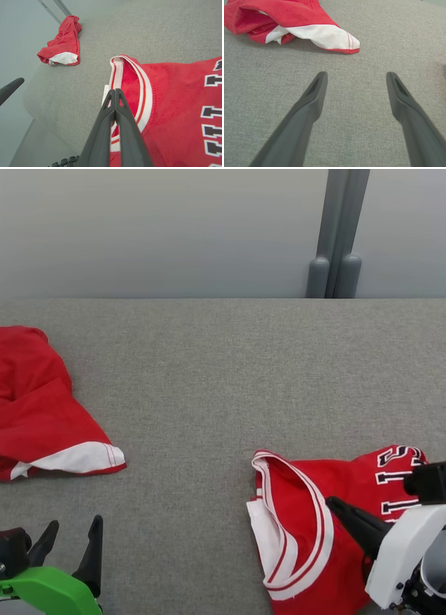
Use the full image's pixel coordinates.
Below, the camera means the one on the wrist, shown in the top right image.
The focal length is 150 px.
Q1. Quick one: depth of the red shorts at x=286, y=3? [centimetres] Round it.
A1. 18 centimetres

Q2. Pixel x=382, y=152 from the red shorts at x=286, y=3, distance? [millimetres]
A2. 220 millimetres

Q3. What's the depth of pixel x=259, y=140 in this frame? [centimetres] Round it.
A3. 17 centimetres

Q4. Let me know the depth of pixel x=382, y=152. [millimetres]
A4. 180 millimetres

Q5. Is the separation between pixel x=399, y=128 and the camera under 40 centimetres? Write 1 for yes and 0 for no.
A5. 1

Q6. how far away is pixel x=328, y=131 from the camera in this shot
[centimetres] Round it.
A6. 18 centimetres

